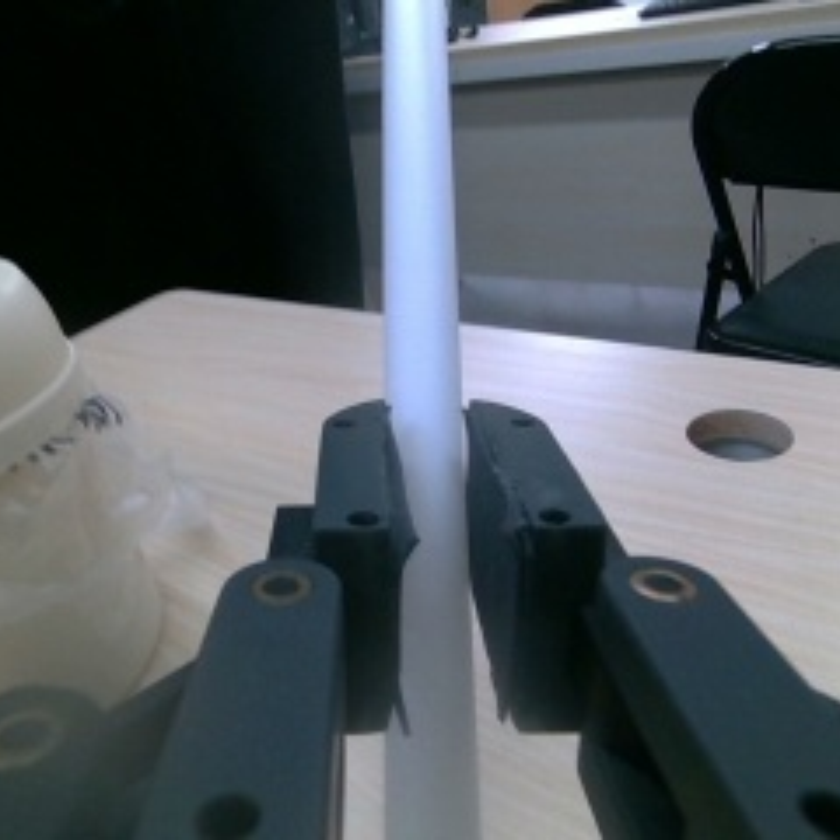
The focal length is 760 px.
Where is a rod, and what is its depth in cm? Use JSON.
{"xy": [421, 264], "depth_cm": 11.6}
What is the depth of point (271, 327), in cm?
62.8
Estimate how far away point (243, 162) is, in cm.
132.4
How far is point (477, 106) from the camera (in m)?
1.585
